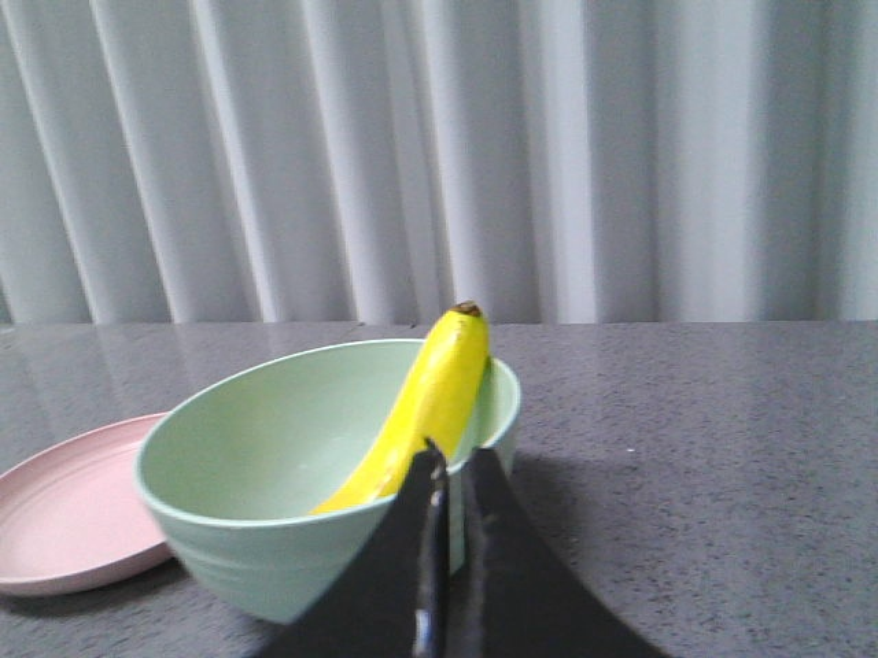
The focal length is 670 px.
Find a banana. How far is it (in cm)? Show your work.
Pixel: (434, 403)
Endpoints: (393, 408), (455, 449)
Apparent span = √((455 - 393)² + (449 - 408)²) = 74 px
Physical span ≈ 4.3 cm
Depth = focal length · physical span / apparent span = 670 · 4.3 / 74 = 38.9 cm
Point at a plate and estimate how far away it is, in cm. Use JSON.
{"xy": [77, 528], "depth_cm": 45.2}
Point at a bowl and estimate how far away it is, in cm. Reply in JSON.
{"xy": [233, 469], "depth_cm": 40.8}
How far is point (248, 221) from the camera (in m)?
0.812
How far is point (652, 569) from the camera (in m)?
0.348
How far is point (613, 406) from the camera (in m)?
0.521
